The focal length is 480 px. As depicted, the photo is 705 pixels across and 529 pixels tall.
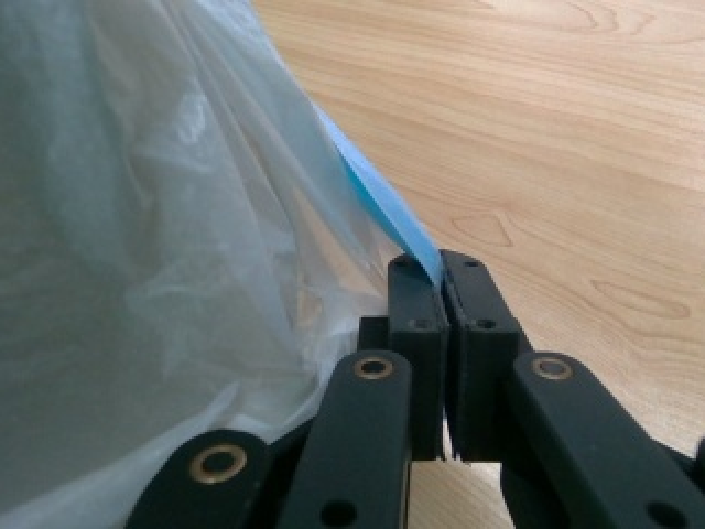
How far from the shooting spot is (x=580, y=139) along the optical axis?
232 millimetres

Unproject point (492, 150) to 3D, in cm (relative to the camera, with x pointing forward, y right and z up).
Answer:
(24.3, 7.3, 5.9)

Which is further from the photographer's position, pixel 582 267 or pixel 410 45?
pixel 410 45

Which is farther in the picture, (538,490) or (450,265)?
(450,265)

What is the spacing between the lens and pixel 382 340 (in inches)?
3.44

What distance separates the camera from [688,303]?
17.4 centimetres

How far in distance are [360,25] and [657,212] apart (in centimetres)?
24.2

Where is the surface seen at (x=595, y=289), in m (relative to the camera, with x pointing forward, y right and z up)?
(0.187, 0.099, -0.010)

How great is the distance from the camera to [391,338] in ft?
0.259

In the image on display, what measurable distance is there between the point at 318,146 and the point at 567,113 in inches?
7.23

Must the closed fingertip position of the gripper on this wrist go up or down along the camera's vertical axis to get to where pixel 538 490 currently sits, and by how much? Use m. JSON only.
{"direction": "down", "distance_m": 0.024}

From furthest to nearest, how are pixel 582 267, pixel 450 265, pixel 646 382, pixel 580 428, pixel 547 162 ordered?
pixel 547 162
pixel 582 267
pixel 646 382
pixel 450 265
pixel 580 428

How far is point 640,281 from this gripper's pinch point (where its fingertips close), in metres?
0.122

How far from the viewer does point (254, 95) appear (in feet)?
0.382

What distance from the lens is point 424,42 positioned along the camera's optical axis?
31.2cm

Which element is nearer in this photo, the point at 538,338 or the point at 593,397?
the point at 593,397

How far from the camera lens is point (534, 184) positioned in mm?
224

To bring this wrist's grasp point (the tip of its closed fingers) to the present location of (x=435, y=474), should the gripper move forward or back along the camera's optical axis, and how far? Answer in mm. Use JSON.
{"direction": "forward", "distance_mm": 55}

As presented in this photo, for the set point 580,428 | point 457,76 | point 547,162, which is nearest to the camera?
point 580,428

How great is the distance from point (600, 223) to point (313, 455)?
0.191 metres

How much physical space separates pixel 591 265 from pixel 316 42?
25.2 centimetres

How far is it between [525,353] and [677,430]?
121 mm

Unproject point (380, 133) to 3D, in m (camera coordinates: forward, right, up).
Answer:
(0.272, 0.016, 0.075)

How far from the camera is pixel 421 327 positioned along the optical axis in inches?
3.19

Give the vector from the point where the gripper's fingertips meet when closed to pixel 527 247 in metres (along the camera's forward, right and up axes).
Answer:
(0.095, 0.060, 0.014)

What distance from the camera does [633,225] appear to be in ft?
0.649
